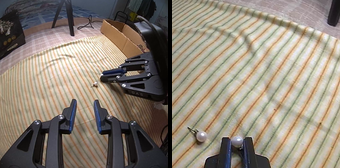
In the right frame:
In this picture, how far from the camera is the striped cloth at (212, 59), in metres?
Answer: 0.160 m
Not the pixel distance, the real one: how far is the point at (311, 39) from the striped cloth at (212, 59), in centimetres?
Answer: 10.6 cm
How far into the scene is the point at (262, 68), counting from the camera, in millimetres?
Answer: 156 mm
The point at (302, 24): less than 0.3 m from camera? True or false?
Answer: True
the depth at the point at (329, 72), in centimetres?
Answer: 15.5 cm
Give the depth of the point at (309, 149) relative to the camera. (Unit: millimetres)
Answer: 117 mm
